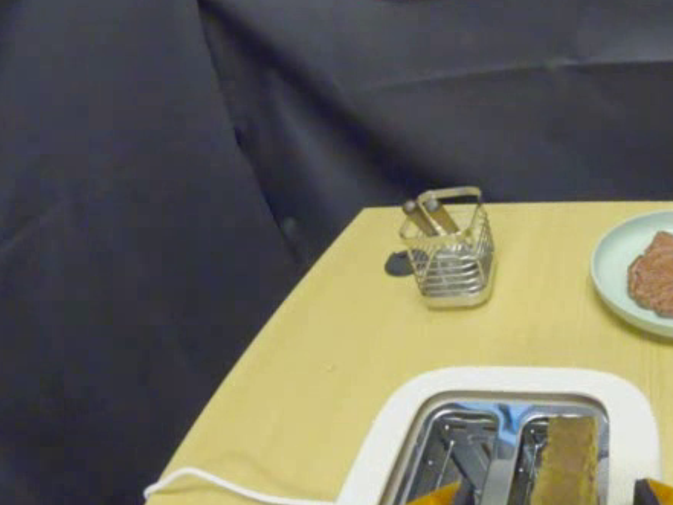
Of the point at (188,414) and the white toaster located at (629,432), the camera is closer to the white toaster located at (629,432).
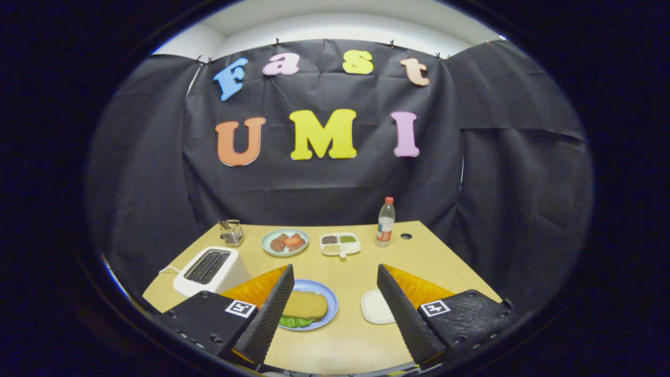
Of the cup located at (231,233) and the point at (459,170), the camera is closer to the cup located at (231,233).
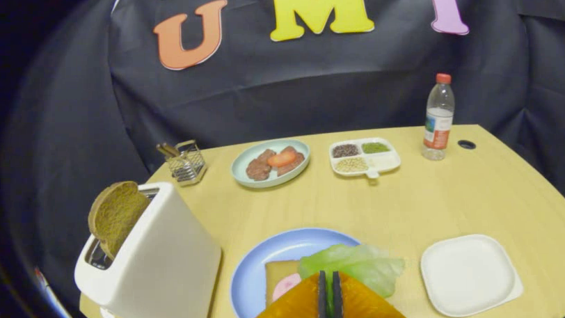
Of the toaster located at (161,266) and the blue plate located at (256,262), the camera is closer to the toaster.
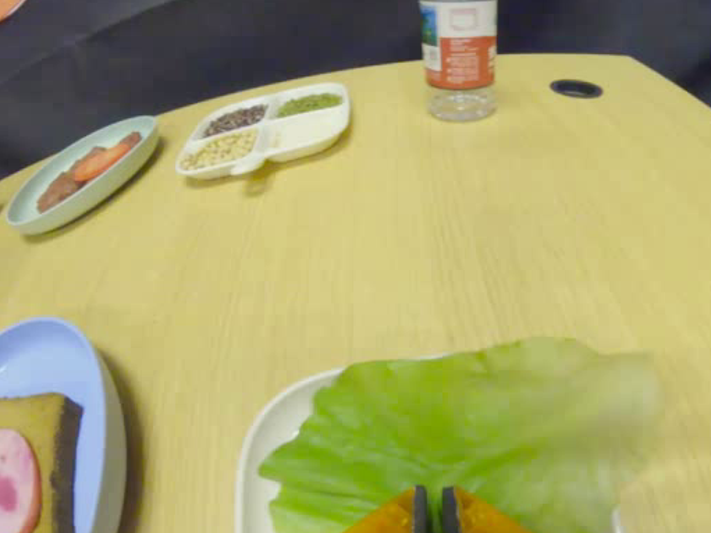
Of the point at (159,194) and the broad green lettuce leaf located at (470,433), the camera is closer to the broad green lettuce leaf located at (470,433).
